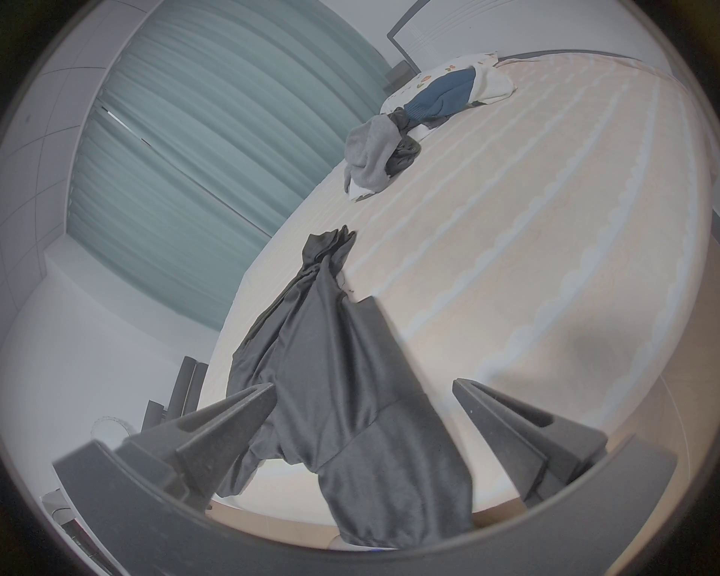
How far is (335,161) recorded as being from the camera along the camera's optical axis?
1.35m

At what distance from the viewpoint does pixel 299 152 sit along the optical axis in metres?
1.25

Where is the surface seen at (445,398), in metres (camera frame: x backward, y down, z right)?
(-0.127, 0.083, 0.065)

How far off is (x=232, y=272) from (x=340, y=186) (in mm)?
1596

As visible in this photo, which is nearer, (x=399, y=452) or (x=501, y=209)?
(x=399, y=452)

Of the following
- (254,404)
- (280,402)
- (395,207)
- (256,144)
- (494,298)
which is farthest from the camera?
(256,144)

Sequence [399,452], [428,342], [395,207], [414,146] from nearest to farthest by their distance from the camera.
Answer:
[399,452] → [428,342] → [395,207] → [414,146]

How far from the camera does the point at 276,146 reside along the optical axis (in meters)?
1.18

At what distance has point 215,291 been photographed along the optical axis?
1803mm

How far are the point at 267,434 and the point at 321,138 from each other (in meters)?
1.67

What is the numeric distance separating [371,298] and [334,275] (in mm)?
116

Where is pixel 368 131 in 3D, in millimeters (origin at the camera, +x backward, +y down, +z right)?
(-367, -355, 22)

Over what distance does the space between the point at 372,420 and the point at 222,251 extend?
197.6 centimetres

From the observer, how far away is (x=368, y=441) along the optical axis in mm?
136

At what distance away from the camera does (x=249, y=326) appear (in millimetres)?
562

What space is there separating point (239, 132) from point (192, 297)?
5.777 feet

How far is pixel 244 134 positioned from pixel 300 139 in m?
0.43

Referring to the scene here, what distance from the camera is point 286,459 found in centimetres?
18.1

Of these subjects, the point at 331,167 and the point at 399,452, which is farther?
the point at 331,167

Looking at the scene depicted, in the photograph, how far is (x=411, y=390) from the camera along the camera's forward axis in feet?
0.45

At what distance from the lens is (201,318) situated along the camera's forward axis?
6.466 ft

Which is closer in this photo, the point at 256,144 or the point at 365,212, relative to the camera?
the point at 365,212

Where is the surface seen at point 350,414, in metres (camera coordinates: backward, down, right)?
(-0.162, 0.117, -0.008)
